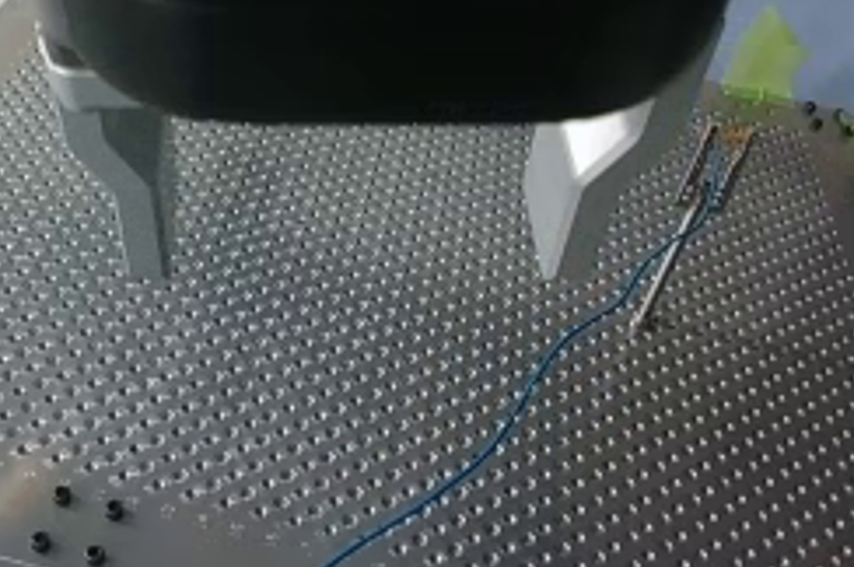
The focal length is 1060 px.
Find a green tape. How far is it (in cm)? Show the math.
Position in the image: (771, 54)
Edge pixels: (754, 96), (786, 22)
Apparent size = √((786 − 754)² + (96 − 22)²) = 81 px
Real size ≈ 7.7 cm
Depth = focal length × real size ÷ apparent size = 1060 × 7.7 ÷ 81 = 100.8 cm
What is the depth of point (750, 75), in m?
1.078
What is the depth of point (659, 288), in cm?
75.7
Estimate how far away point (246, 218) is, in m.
0.806
